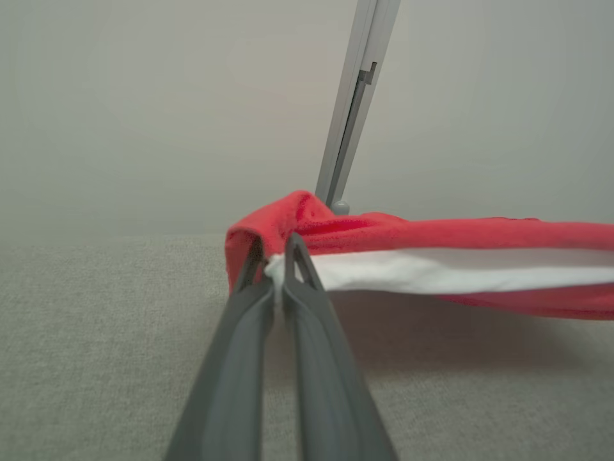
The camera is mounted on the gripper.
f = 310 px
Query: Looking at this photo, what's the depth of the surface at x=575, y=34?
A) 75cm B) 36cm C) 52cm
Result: C
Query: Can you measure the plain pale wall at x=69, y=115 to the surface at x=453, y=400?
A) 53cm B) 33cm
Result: A
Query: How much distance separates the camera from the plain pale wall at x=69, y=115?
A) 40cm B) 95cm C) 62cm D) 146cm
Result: A
